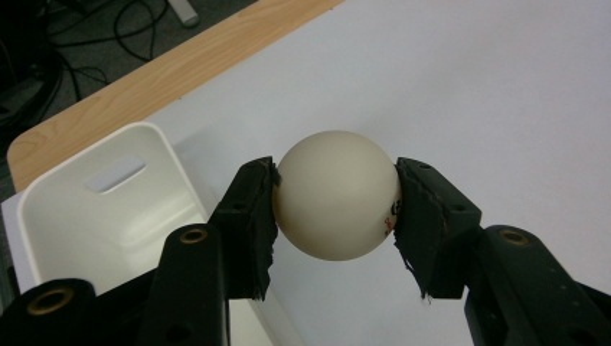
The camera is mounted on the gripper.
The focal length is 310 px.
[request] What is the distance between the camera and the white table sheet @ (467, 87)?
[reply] Maybe 11.7 inches.
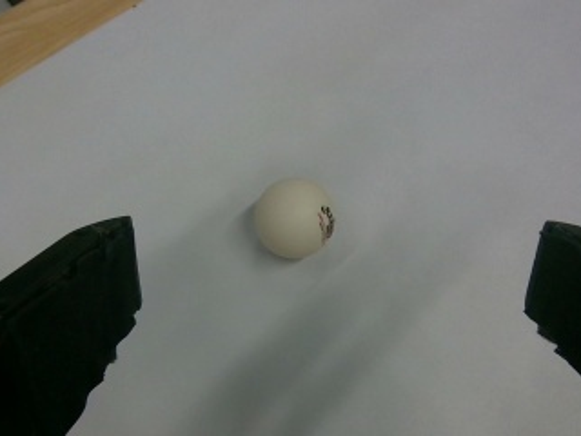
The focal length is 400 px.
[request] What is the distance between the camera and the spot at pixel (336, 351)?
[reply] Maybe 7.5 inches.
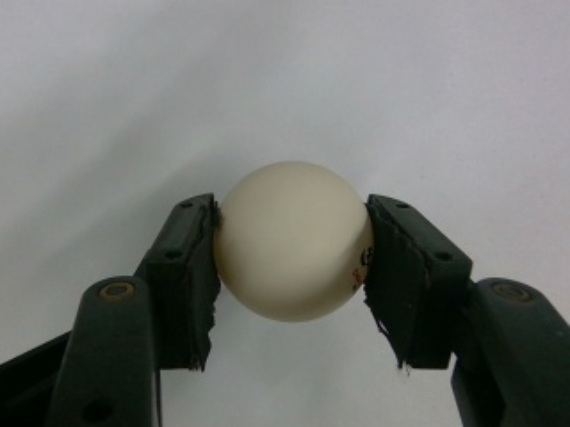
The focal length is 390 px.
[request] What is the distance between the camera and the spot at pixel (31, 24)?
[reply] Maybe 5.8 inches.
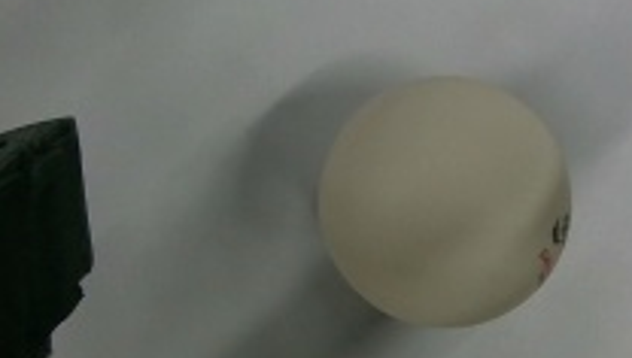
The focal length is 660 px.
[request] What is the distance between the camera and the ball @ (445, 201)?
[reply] Maybe 3.5 inches.
